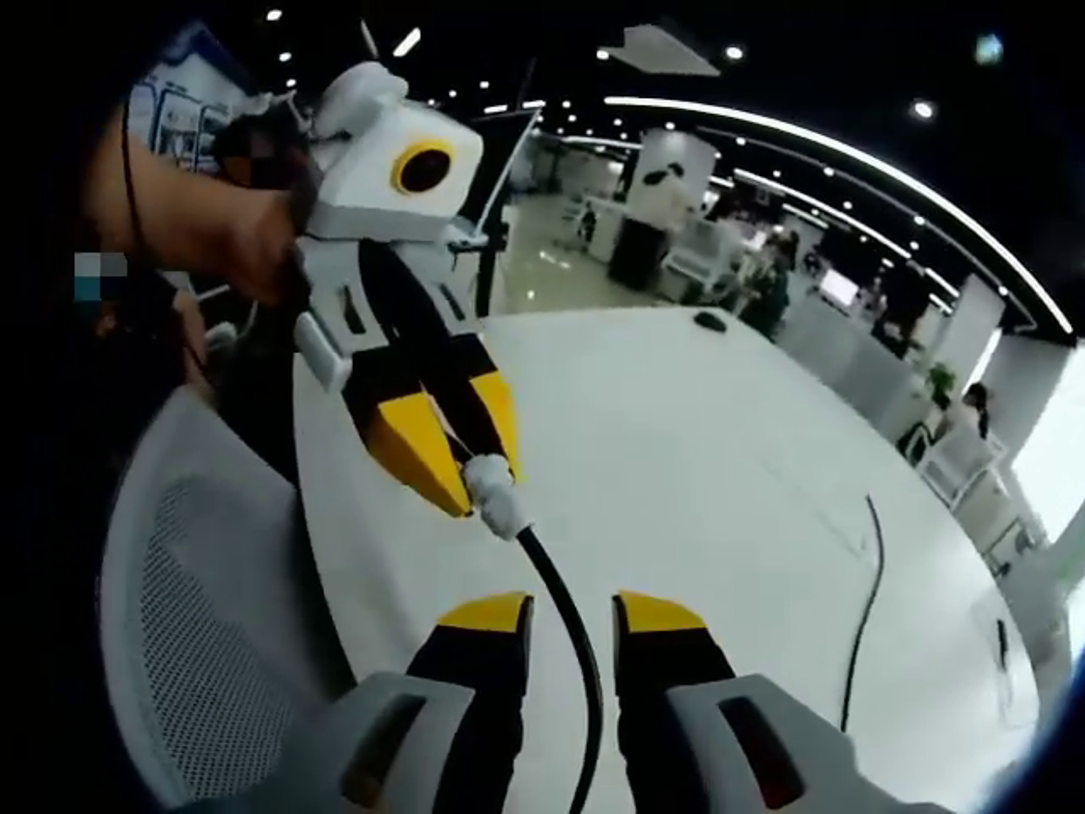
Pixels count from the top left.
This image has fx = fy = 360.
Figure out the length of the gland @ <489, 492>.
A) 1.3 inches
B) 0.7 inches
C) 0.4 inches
A)

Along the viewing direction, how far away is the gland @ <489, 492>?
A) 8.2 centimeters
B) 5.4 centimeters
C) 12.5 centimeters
C)

